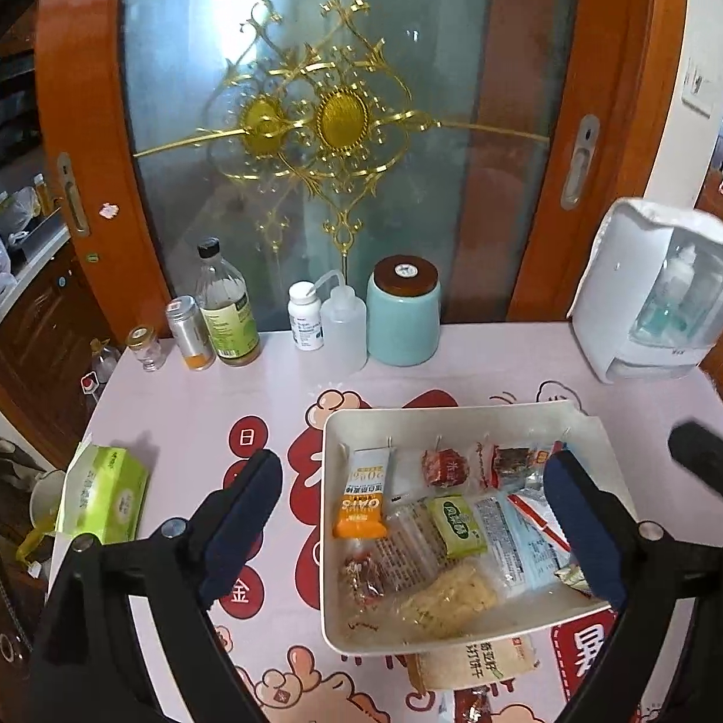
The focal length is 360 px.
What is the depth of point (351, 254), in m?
0.530
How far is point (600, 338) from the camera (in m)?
0.508
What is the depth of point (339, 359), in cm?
50.2
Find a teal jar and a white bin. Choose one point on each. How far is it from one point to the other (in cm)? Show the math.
Teal jar: pixel (402, 300), depth: about 45.3 cm
White bin: pixel (546, 421), depth: about 41.9 cm
Gap in the image plane: about 23.3 cm
Depth gap = 45.3 - 41.9 = 3.4 cm
Total distance = sqrt(gap in the image plane^2 + depth gap^2) = sqrt(23.3^2 + 3.4^2) = 23.5 cm
